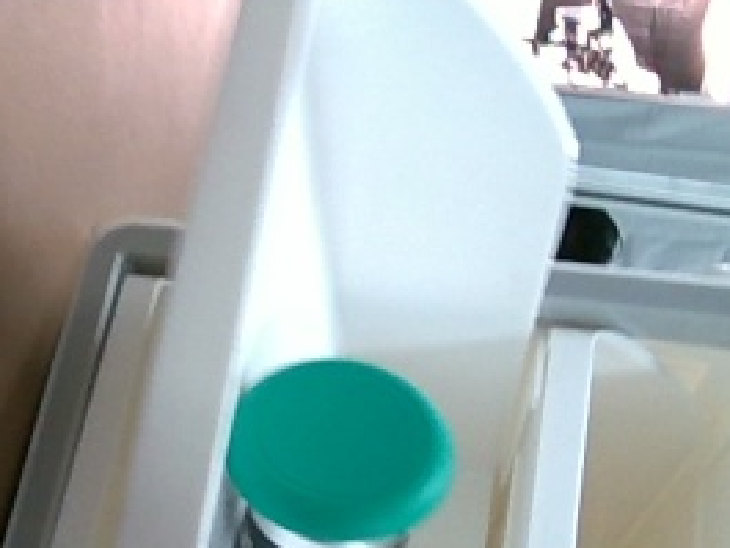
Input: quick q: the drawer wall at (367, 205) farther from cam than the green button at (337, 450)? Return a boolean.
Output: true
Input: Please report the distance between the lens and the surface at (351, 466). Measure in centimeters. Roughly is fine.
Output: 18 cm
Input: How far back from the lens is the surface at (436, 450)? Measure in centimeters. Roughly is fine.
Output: 18 cm
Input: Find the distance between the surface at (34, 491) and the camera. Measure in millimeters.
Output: 298 mm
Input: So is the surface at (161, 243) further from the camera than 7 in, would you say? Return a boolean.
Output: true
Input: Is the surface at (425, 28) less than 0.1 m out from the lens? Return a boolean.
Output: false
